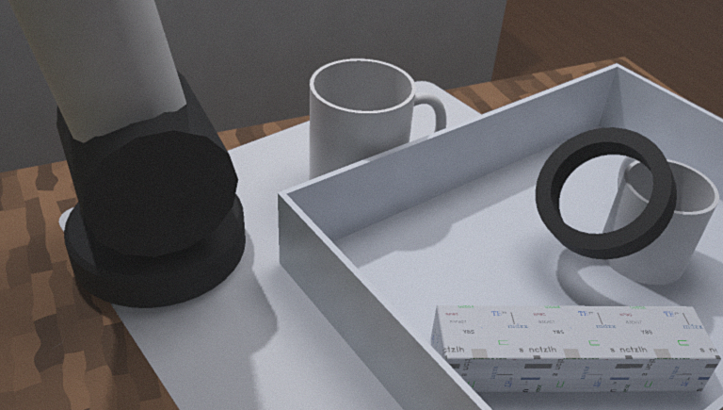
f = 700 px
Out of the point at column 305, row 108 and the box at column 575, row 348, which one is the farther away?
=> The point at column 305, row 108
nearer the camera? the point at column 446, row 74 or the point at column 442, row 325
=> The point at column 442, row 325
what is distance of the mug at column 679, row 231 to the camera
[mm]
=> 538mm
